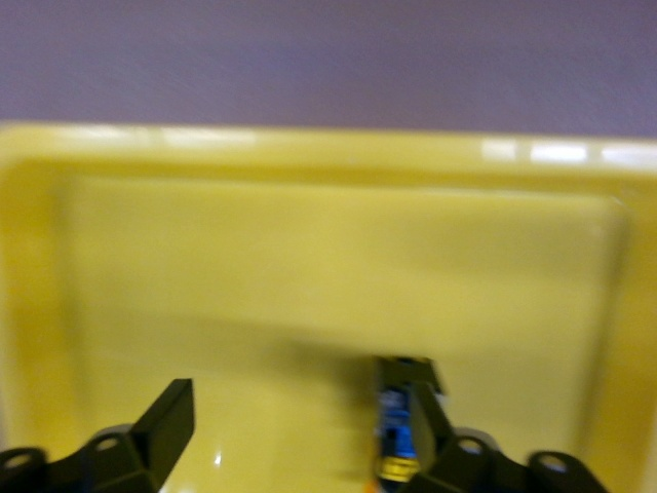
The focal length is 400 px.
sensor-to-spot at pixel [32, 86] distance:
193 millimeters
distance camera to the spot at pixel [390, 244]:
197 millimeters
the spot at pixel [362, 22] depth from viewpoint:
177 millimeters
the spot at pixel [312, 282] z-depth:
204 millimeters
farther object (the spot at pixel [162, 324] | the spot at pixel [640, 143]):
The spot at pixel [162, 324]
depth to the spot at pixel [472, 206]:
189 millimeters
